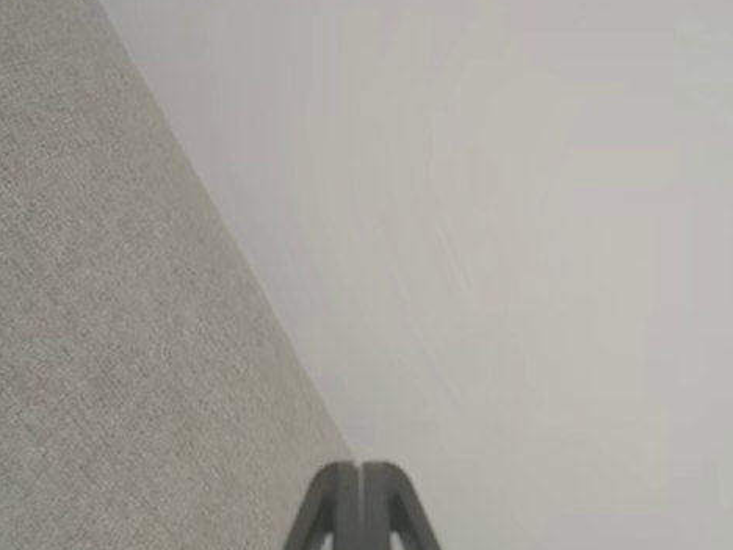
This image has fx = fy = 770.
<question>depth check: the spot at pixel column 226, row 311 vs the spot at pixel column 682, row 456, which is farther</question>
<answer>The spot at pixel column 682, row 456.</answer>
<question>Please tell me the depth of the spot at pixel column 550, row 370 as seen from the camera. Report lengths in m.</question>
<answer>0.683 m.</answer>
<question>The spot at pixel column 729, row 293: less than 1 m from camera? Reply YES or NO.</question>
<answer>YES.</answer>
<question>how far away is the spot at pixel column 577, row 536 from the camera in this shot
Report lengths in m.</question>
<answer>0.741 m.</answer>
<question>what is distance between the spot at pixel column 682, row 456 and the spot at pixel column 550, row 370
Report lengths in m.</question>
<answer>0.153 m.</answer>
